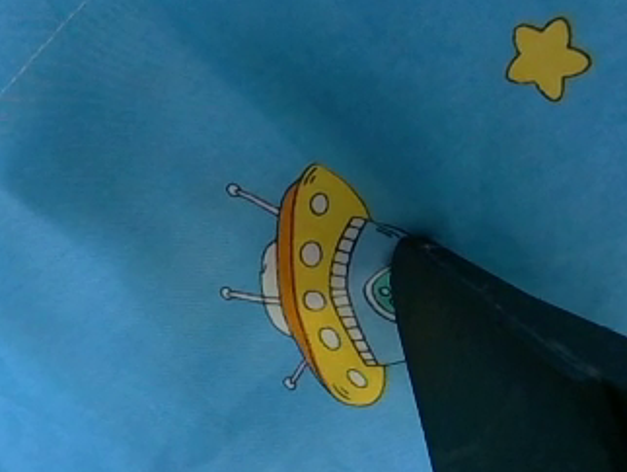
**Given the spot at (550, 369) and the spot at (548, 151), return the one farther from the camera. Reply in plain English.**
It's the spot at (548, 151).

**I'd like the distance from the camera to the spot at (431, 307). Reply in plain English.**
That's 13 cm.

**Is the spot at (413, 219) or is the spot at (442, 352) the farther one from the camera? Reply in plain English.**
The spot at (413, 219) is farther.

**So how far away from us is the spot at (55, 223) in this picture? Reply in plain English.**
Approximately 17 cm.

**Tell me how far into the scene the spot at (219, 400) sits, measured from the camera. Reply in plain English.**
I'd say 18 cm.

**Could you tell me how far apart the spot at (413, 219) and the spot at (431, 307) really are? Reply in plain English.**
It's about 2 cm.

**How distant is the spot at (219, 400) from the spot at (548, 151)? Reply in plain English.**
Close to 10 cm.

